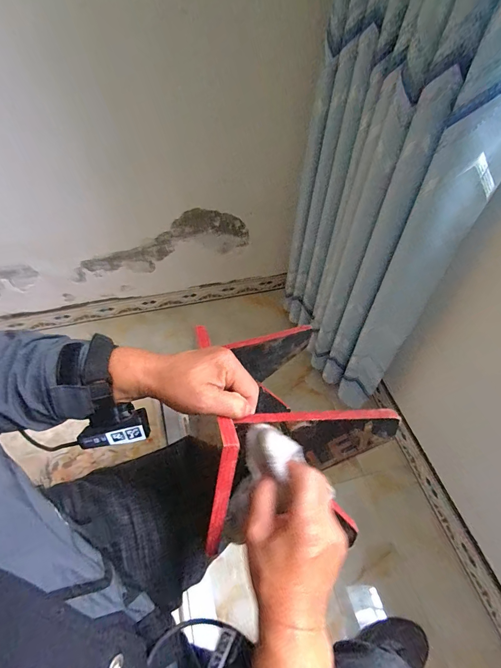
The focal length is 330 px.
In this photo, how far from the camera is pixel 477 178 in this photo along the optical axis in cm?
49.5

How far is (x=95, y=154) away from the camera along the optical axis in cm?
76.4

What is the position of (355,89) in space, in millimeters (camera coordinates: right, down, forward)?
(204, -474, 645)

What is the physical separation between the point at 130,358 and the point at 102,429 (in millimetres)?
83

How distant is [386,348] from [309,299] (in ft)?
1.078

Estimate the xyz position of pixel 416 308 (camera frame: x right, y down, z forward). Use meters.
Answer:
(0.349, -0.054, 0.700)

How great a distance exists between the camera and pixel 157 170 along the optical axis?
2.832ft

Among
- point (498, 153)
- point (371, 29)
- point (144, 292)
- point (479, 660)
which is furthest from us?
point (144, 292)

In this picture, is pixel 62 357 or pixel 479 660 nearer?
pixel 62 357

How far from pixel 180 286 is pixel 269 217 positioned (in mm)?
415

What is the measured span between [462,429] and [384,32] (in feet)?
3.000

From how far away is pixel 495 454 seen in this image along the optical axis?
876 mm

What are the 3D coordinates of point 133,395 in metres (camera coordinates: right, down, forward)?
(-0.124, 0.065, 0.352)

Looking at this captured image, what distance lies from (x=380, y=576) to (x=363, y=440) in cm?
70.2

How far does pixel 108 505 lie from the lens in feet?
1.367

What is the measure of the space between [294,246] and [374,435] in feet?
2.612

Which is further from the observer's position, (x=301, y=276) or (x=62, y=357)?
(x=301, y=276)

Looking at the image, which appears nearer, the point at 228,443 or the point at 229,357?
the point at 228,443

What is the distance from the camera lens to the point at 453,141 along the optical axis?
0.469 m

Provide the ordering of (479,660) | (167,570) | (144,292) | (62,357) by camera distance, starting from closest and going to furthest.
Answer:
(62,357) < (167,570) < (479,660) < (144,292)

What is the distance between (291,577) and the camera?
0.919ft

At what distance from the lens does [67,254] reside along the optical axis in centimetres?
102.1

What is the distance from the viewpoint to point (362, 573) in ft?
2.733
